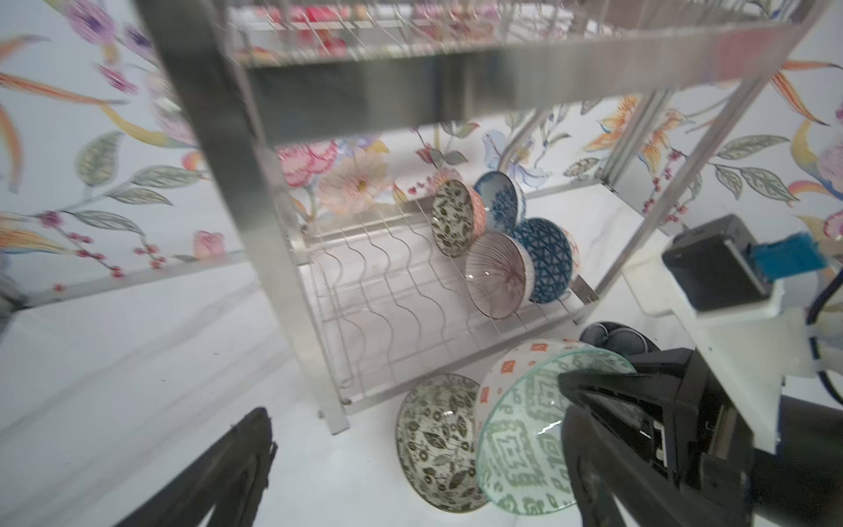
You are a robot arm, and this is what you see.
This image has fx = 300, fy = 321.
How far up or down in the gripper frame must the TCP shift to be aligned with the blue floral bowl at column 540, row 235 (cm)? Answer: down: 7.4
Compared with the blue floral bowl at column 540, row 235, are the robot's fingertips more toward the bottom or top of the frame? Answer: bottom
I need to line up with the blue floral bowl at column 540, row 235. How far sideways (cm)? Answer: right: 17.7
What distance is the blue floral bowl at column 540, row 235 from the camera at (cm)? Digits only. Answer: 41.6
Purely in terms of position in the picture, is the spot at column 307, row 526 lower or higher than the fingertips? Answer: lower
